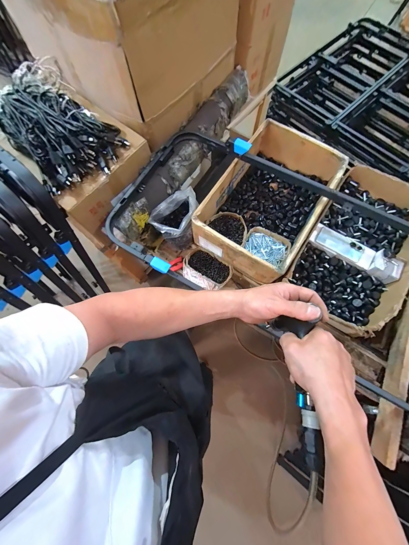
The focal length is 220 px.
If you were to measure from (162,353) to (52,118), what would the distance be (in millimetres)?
761

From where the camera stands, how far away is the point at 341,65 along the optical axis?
1.46 meters

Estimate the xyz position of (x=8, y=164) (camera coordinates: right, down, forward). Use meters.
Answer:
(-0.510, -0.282, 0.567)

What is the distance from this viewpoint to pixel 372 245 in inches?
32.49

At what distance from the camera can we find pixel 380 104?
59.74 inches

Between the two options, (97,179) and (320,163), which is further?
(320,163)

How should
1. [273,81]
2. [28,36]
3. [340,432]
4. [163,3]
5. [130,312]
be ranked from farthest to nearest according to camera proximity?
[273,81]
[28,36]
[163,3]
[130,312]
[340,432]

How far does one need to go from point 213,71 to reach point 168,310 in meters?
0.91

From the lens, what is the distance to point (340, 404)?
0.26 meters

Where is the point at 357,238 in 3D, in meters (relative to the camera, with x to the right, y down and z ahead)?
(0.592, -0.133, 0.840)

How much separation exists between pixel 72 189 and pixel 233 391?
132.3 cm

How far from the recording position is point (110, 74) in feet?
2.03

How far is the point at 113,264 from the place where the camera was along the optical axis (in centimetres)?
164.0

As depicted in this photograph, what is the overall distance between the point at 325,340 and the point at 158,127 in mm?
821

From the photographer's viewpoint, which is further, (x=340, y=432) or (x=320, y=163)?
(x=320, y=163)

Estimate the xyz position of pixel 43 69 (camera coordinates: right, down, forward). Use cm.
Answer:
(-56.9, -71.7, 76.7)

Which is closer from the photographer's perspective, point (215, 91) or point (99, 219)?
point (99, 219)

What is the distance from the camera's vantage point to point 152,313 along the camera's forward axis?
37.6cm

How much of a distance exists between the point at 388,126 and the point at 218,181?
66.48 inches

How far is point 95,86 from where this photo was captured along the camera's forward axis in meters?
0.70

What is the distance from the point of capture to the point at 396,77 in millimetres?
1484

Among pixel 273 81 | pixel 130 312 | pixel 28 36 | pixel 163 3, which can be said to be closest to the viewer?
pixel 130 312

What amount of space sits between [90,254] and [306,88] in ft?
6.91
